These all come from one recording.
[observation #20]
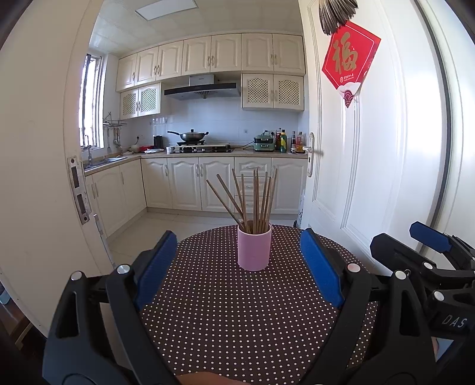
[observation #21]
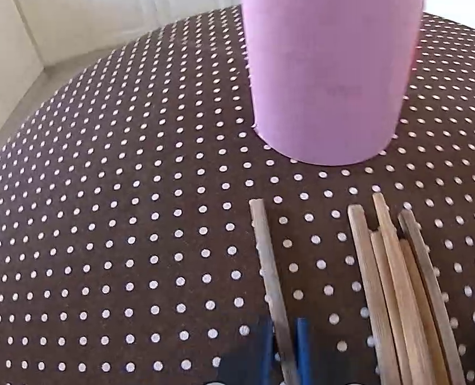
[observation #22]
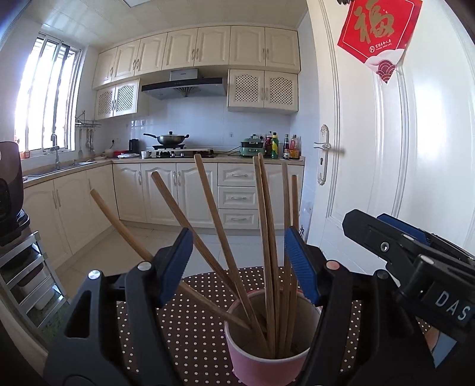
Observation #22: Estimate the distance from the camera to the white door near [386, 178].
The white door near [386, 178] sits about 0.38 metres away.
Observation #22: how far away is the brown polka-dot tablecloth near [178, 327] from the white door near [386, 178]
Somewhere around 0.56 metres.
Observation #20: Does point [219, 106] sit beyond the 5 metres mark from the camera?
no
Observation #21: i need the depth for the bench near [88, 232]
Roughly 0.17 metres.
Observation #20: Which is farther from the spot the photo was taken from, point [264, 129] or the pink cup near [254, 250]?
I'd go with point [264, 129].
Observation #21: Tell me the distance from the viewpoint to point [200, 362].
It's roughly 0.12 metres from the lens.
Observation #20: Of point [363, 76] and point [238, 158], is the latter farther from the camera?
yes
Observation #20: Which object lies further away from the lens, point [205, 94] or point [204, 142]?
The farther one is point [204, 142].
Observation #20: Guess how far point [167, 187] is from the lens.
Somewhere near 2.14 metres.
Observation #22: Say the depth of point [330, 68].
0.57 metres from the camera.
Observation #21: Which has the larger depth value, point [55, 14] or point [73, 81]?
Point [55, 14] is further.
